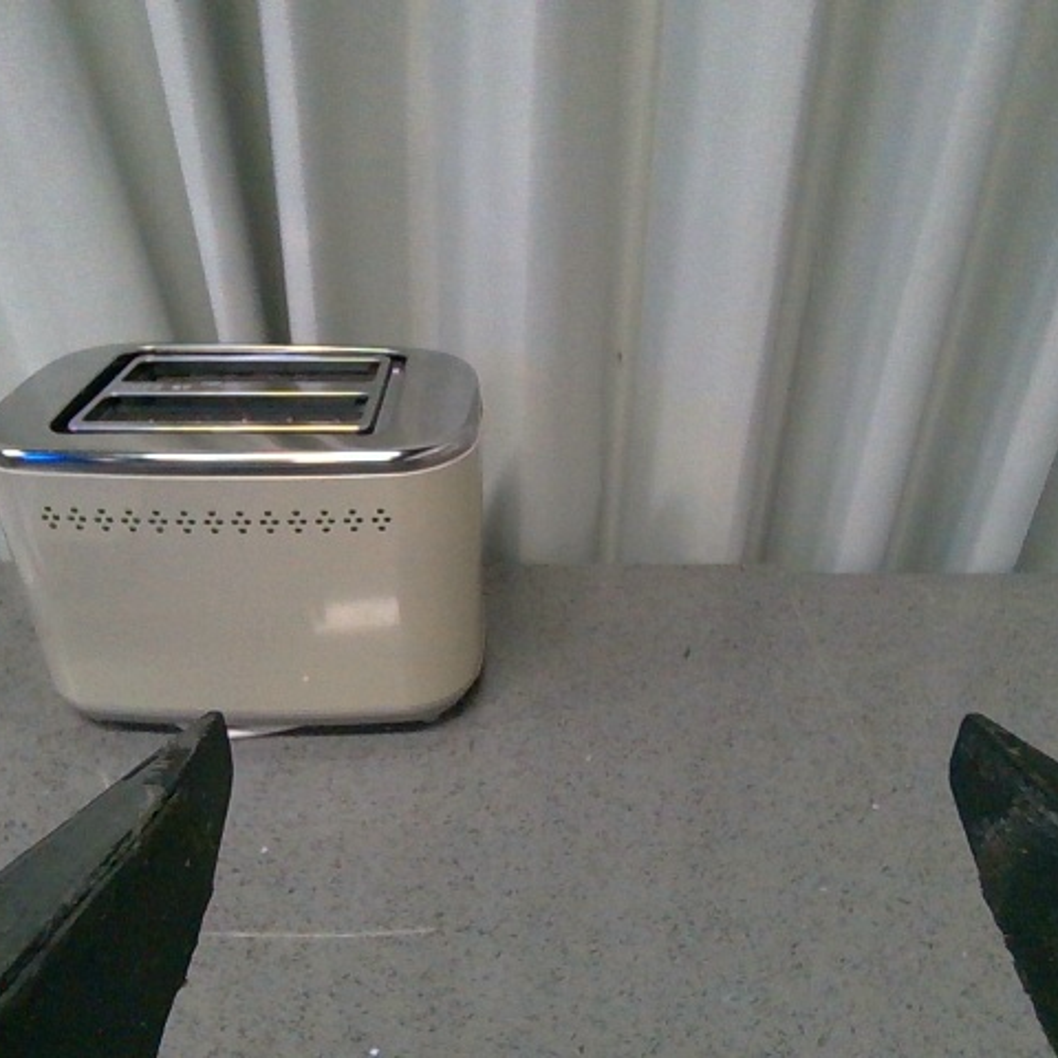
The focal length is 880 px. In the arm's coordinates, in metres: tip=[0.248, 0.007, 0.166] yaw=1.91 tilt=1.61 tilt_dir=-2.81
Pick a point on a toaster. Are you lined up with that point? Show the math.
Toaster: at (243, 523)
Where the gripper would land if it went straight down: below the picture
Error right in the picture ≈ -0.134 m
Error up in the picture ≈ 0.296 m
Picture right, in the arm's axes = (cos(yaw), sin(yaw)) = (cos(1.91), sin(1.91)) = (-0.333, 0.943)
Picture up, in the arm's axes = (-sin(yaw), cos(yaw)) = (-0.943, -0.333)
Move = error right · picture right + error up · picture up = -0.134 · (-0.333, 0.943) + 0.296 · (-0.943, -0.333) = (-0.235, -0.225) m
New position = tip + move = (0.248, 0.007) + (-0.235, -0.225) = (0.013, -0.218) m
Length of the move = √((-0.235)² + (-0.225)²) = 0.325 m
Lined up (within 0.02 m)? 0.325 ≥ 0.02, so no
